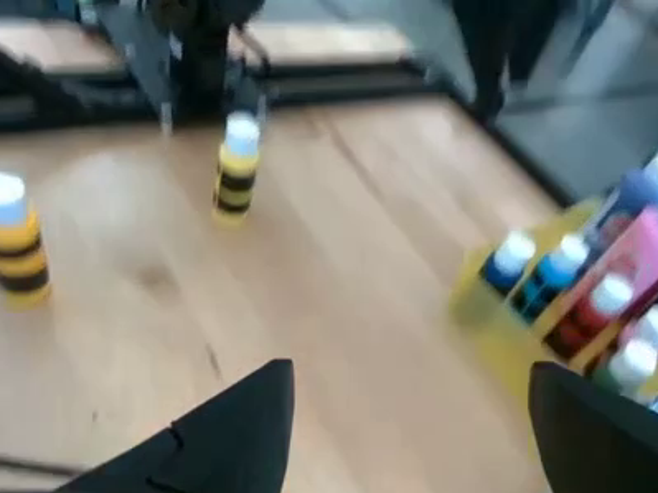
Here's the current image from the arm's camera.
1. Pretend the robot grabs the pink bottle near [653, 244] and brings it to the translucent yellow tray near [507, 340]. Does the gripper carry it left or right in the frame?
A. left B. right
A
2. vertically in the picture, does the translucent yellow tray near [507, 340] go down or up to reach the pink bottle near [653, 244]?
A. up B. down
A
